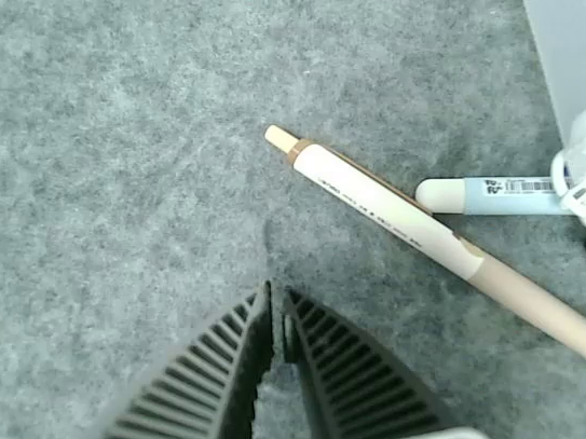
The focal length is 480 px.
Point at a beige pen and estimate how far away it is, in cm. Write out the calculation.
Pixel: (328, 168)
Edge pixels: (456, 273), (473, 246)
Span in the image = √((473 − 456)² + (273 − 246)²) = 32 px
Physical span ≈ 1.1 cm
Distance = focal length × physical span ÷ span in the image = 480 × 1.1 ÷ 32 = 16.5 cm
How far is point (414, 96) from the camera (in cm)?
19.3
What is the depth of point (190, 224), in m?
0.170
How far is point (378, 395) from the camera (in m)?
0.091
